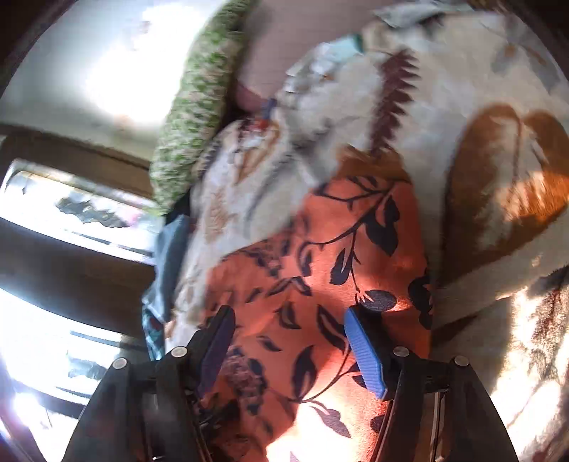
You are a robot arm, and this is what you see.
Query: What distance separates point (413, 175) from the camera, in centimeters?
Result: 14.3 centimeters
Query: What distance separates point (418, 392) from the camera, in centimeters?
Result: 5.0 centimeters
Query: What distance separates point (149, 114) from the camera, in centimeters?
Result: 78.1 centimeters
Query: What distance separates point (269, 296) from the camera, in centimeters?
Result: 16.2 centimeters
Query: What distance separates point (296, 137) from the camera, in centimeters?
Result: 27.5 centimeters
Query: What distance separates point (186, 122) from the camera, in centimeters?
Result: 43.3 centimeters
